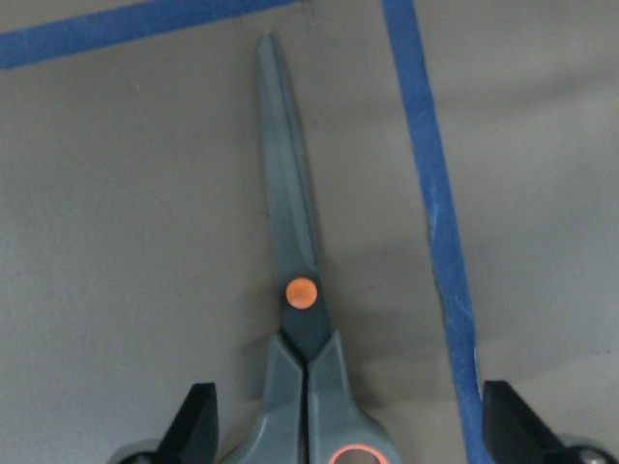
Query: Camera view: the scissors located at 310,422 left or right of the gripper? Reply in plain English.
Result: Relative to the end effector, the scissors located at 310,422 falls on the left.
